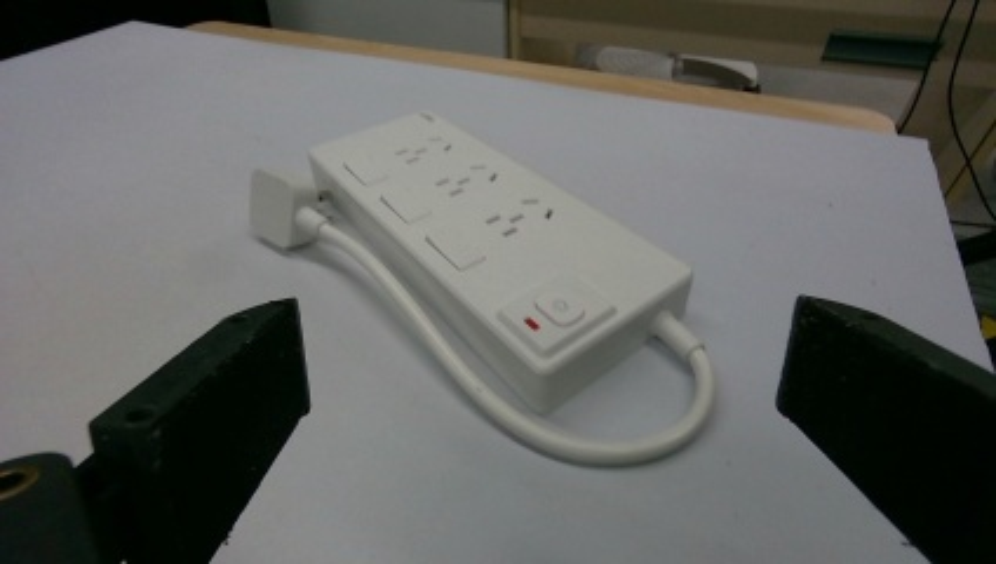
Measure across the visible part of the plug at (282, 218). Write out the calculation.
Actual size ≈ 3.8 cm
Edge pixels: (280, 247), (286, 174)
Size in the image = √((286 - 280)² + (247 - 174)²) = 73 px
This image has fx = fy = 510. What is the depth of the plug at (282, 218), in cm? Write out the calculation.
Depth = focal length · actual size / size in the image = 510 · 3.8 / 73 = 26.5 cm
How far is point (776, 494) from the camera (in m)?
0.166
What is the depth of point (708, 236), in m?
0.269
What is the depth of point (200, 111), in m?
0.407
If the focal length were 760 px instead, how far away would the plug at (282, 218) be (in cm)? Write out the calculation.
Depth = focal length · actual size / size in the image = 760 · 3.8 / 73 = 39.6 cm
